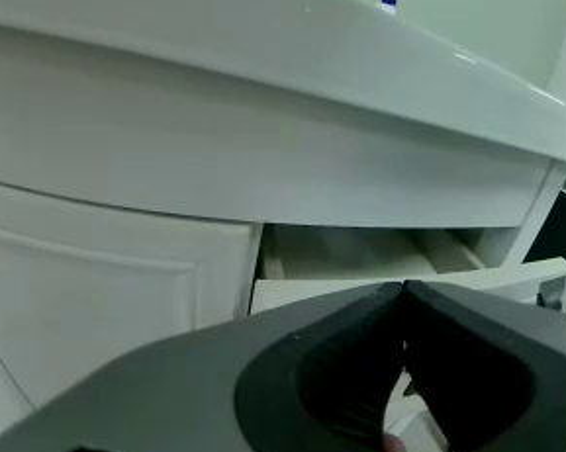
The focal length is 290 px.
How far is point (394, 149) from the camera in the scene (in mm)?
181

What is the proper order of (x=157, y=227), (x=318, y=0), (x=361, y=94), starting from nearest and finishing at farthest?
(x=318, y=0)
(x=361, y=94)
(x=157, y=227)

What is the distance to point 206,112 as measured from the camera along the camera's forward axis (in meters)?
0.156

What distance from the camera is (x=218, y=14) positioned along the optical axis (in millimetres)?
100

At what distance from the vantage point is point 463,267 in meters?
0.326

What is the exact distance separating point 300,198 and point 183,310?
124 mm

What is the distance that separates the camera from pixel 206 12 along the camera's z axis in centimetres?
10.0

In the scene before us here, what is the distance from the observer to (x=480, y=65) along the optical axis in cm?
11.8

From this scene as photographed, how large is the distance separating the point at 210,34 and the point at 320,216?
0.433 ft

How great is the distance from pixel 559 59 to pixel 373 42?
1367mm

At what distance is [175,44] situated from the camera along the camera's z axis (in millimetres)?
106

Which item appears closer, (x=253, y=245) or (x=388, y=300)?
(x=388, y=300)

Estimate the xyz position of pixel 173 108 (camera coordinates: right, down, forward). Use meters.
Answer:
(-0.060, -0.057, 0.154)

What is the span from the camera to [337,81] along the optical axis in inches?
4.69

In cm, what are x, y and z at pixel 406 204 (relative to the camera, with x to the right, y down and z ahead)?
(9.1, -1.4, 21.0)

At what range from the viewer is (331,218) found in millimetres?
207

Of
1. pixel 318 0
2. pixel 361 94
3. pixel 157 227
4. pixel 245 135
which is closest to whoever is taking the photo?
pixel 318 0

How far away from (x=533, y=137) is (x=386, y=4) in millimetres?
445

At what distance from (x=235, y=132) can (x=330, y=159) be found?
0.058 m

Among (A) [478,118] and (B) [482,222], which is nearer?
(A) [478,118]

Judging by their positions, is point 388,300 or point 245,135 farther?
point 245,135

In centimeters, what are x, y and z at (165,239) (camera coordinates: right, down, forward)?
(-7.4, 1.0, 20.0)

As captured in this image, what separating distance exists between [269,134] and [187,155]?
0.047 meters
